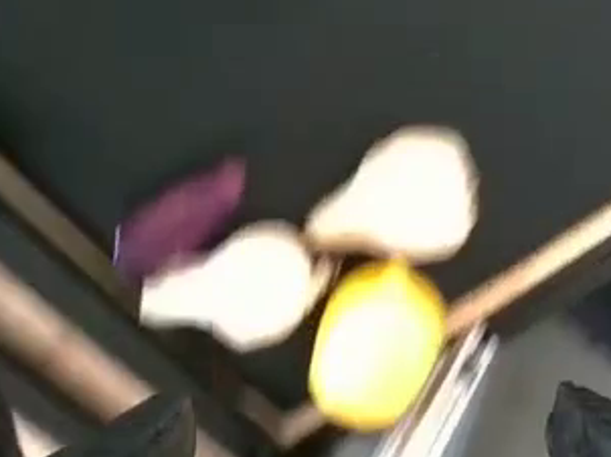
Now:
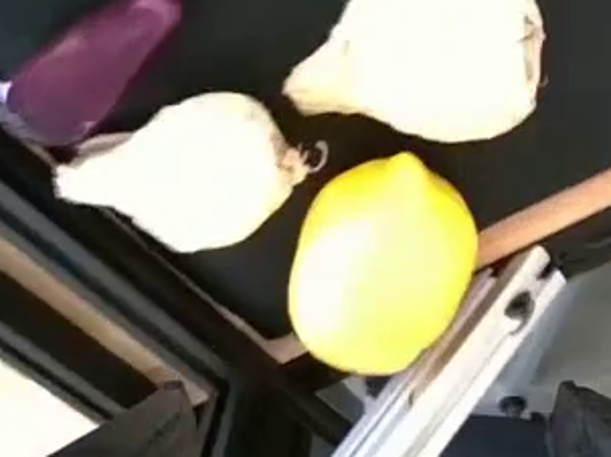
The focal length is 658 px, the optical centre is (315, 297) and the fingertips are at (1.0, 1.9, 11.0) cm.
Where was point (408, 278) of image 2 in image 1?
[403, 342]
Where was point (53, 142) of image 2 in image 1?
[148, 270]
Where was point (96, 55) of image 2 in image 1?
[184, 205]
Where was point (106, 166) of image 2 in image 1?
[185, 285]
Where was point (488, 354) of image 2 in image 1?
[449, 410]
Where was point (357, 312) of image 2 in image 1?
[364, 373]
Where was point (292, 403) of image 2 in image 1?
out of view
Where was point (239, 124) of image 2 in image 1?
[283, 244]
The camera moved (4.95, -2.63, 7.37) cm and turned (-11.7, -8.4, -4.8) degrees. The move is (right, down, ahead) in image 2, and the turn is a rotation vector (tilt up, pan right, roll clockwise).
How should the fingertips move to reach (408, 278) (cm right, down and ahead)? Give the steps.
In image 1: (403, 342)
Lens distortion: small
With the camera's turn undone = (403, 342) rotated by (11.7, 8.4, 4.8) degrees = (506, 218)
Disparity in x = 506 - 408 = 98 px
Pixels from centre = 506 - 315 = 191 px
Depth = (focal length * move right - pixels from centre * move ahead) / disparity = (658 * 4.95 - 191 * 7.37) / 98 = (3257.1 - 1407.67) / 98 = 1849.43 / 98 = 18.9 cm
Right of the camera = (x - centre x) * depth / focal length = (408 - 315) * 18.9 / 658 = 2.7 cm
Down from the camera = (y - centre y) * depth / focal length = (278 - 297) * 18.9 / 658 = -0.5 cm
Offset = (right, down, depth) - fingertips = (2.7, -0.5, 18.9) - (1.0, 1.9, 11.0) = (1.7, -2.4, 7.9) cm
Would the fingertips close on that exact spot? no
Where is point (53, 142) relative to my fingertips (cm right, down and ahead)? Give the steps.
In image 1: (148, 270)
Lens distortion: small
With the camera's turn undone = (148, 270) rotated by (11.7, 8.4, 4.8) degrees = (253, 125)
Disparity in x = 253 - 53 = 200 px
Pixels from centre = 253 - 315 = -62 px
Depth = (focal length * move right - pixels from centre * move ahead) / disparity = (658 * 4.95 - (-62) * 7.37) / 200 = (3257.1 - (-456.94)) / 200 = 3714.04 / 200 = 18.6 cm
Right of the camera = (x - centre x) * depth / focal length = (53 - 315) * 18.6 / 658 = -7.4 cm
Down from the camera = (y - centre y) * depth / focal length = (142 - 297) * 18.6 / 658 = -4.4 cm
Offset = (right, down, depth) - fingertips = (-7.4, -4.4, 18.6) - (1.0, 1.9, 11.0) = (-8.4, -6.3, 7.6) cm
Would the fingertips close on that exact spot? no
